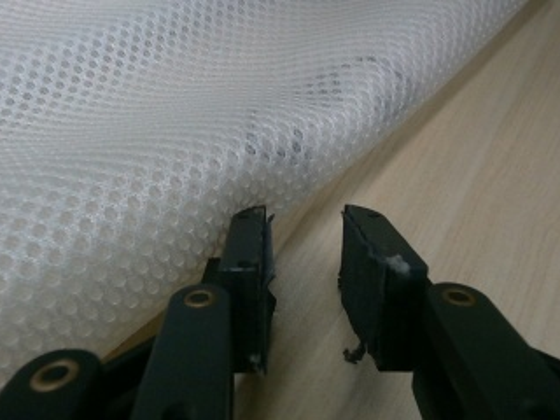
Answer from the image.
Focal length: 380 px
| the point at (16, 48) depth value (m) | 0.138 |
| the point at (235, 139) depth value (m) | 0.102 |
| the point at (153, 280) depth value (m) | 0.093 |
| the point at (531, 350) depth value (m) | 0.054 |
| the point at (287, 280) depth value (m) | 0.125 |
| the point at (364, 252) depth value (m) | 0.080 |
